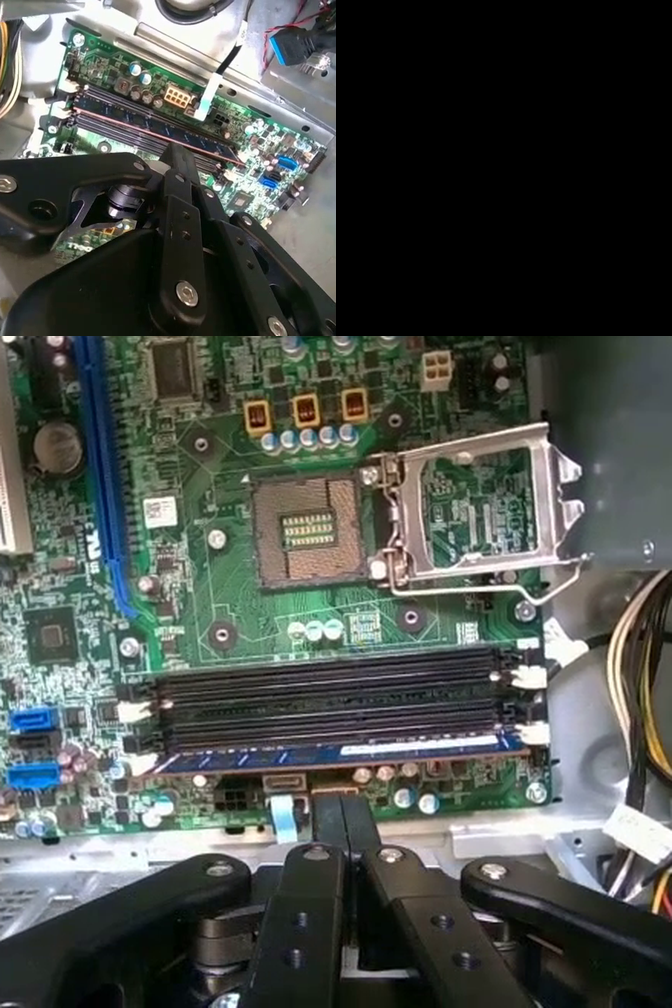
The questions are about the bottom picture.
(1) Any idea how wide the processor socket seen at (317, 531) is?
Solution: About 4.1 centimetres.
